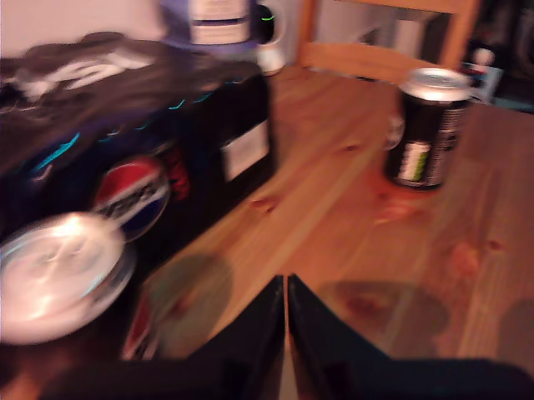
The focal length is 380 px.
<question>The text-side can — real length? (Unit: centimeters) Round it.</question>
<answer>around 12 cm</answer>
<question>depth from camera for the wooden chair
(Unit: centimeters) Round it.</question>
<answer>around 74 cm</answer>
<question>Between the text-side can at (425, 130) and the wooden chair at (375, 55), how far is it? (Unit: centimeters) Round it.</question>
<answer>around 45 cm</answer>
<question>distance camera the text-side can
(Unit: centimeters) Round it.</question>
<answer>around 35 cm</answer>
